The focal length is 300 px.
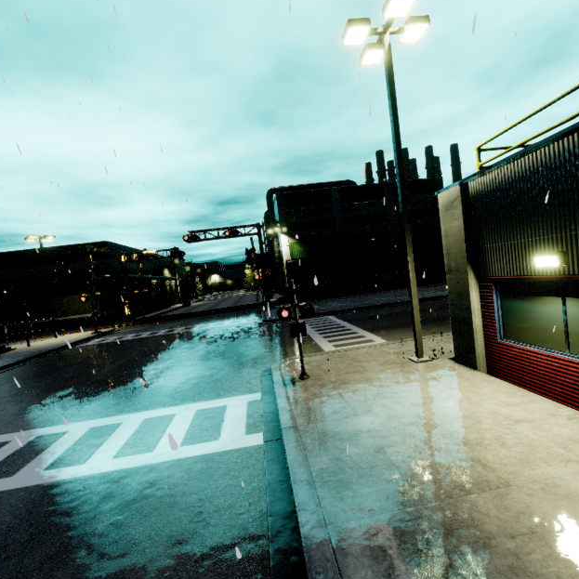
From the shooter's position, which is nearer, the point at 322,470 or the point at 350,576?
the point at 350,576

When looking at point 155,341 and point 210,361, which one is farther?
point 155,341

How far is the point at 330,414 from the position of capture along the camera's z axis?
6.48 meters

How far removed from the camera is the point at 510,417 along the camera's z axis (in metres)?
5.49

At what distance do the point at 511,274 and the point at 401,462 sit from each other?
4.86 metres

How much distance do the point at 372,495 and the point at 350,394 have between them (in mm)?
3371

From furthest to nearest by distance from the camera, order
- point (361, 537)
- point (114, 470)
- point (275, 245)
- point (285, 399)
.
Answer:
point (275, 245) → point (285, 399) → point (114, 470) → point (361, 537)

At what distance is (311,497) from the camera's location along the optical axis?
4.08m

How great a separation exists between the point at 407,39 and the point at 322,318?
1614cm

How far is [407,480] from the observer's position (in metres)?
4.21

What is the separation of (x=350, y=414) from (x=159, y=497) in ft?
12.6

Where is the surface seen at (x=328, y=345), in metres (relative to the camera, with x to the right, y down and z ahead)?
(1.79, 2.60, 13.68)

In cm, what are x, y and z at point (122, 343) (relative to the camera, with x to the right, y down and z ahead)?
(-1246, 406, 2197)

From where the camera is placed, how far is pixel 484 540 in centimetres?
321

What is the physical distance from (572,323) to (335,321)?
1470 centimetres

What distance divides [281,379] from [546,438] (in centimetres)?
606

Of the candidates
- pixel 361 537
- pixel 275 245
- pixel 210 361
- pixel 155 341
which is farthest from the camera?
pixel 275 245

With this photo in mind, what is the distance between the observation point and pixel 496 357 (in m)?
7.41

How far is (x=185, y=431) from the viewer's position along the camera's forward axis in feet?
23.1

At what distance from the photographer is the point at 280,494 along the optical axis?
450 cm

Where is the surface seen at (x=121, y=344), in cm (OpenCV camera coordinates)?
(-1231, 406, 2158)

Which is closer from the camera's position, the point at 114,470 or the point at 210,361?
the point at 114,470

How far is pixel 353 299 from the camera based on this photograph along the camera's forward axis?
31853 millimetres
